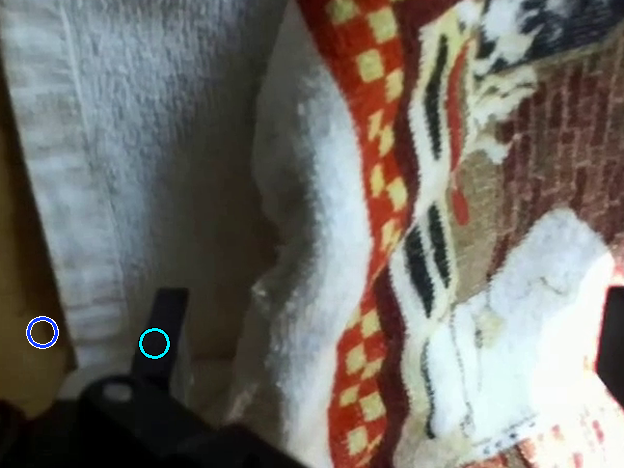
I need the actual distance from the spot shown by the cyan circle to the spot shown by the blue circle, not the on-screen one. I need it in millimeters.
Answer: 88 millimetres.
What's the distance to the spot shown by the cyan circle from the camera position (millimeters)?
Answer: 130 millimetres.
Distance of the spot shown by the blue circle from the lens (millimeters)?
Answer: 205 millimetres.
